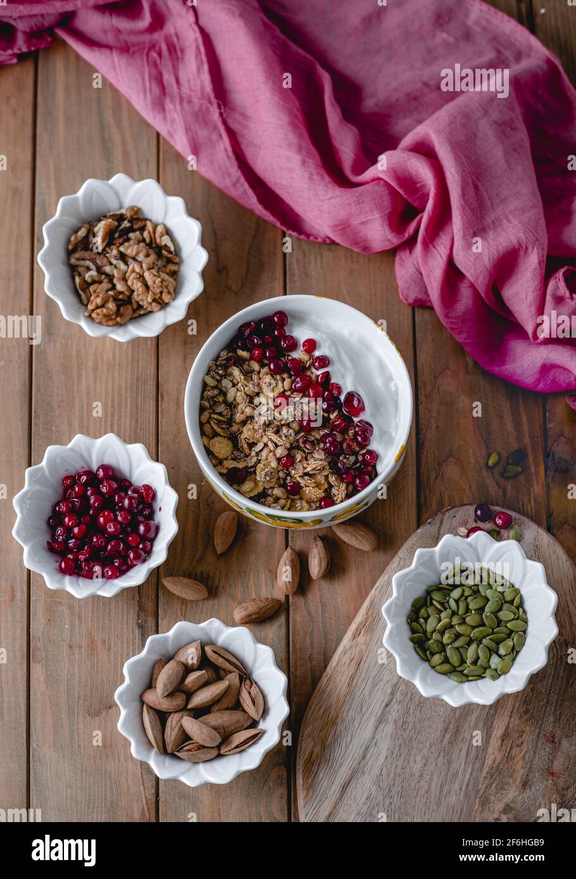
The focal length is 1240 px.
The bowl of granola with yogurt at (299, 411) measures 15.0 centimeters across.
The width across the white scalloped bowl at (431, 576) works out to 10.8 centimeters.
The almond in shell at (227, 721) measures 1.7 centimeters across.
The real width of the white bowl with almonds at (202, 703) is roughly 11.1 centimeters.
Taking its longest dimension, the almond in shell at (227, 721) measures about 3.3 centimeters.
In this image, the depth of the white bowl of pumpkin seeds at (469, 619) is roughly 78.5 centimeters.
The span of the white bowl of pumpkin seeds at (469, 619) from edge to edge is 11.2 centimeters.
